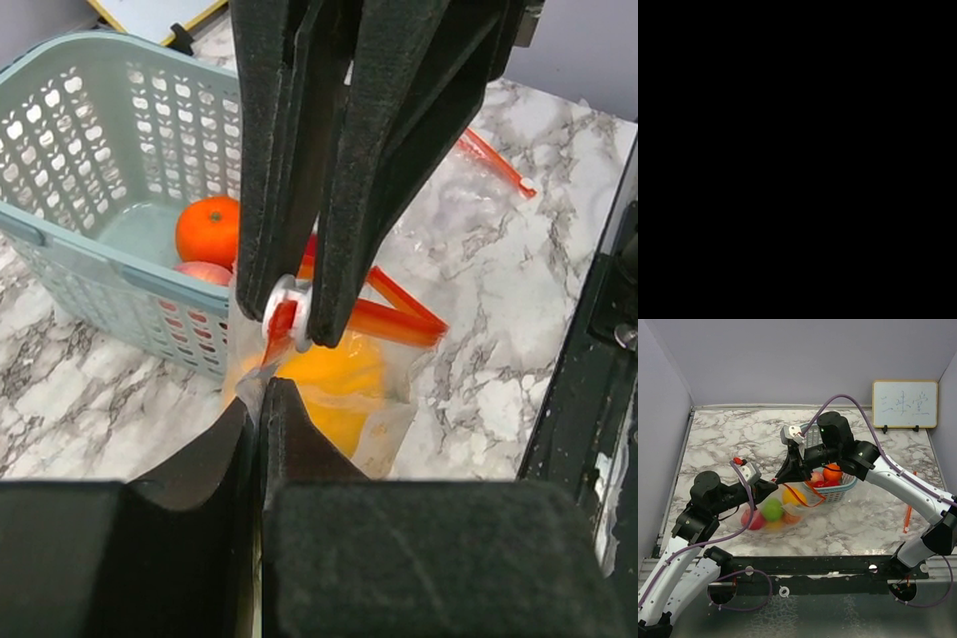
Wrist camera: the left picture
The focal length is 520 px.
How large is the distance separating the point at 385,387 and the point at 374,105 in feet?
0.40

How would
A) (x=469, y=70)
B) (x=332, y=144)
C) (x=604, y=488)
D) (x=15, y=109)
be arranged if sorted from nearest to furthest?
1. (x=332, y=144)
2. (x=469, y=70)
3. (x=15, y=109)
4. (x=604, y=488)

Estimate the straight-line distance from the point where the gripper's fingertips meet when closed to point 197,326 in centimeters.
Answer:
20.7

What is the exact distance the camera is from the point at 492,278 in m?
0.52

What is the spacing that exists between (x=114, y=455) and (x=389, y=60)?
0.38 meters

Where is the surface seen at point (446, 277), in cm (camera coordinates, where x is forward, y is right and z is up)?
(51.8, 12.4, 4.1)

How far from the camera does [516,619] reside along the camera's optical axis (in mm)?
29

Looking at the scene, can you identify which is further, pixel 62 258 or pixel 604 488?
pixel 604 488

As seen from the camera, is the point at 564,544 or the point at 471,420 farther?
the point at 471,420

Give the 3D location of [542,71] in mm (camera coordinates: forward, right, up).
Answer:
(726, 306, 339)

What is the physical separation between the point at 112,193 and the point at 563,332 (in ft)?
1.48

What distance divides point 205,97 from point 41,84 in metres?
0.12

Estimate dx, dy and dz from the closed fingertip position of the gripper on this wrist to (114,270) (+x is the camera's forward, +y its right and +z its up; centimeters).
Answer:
(14.9, -10.4, 4.9)

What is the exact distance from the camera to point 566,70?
2.334 feet

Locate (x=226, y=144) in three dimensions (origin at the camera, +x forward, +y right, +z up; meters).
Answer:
(0.444, -0.079, 0.149)

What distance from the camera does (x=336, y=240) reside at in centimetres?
9.8

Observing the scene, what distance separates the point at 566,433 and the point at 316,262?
0.41 meters

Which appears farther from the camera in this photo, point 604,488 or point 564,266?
point 564,266

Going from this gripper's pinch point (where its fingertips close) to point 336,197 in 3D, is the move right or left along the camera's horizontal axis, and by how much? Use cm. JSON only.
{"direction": "right", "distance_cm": 1.8}

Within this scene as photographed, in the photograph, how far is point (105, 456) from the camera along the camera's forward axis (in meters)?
0.40

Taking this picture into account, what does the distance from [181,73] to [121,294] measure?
0.19 metres

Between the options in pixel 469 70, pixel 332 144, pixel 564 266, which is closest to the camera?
pixel 332 144

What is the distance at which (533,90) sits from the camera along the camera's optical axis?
0.70m

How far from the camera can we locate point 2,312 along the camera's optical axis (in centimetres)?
45.6

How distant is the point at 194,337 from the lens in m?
0.36

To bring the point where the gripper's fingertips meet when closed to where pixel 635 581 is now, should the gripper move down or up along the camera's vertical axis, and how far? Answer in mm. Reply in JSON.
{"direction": "down", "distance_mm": 167}

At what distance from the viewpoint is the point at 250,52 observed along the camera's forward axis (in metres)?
0.09
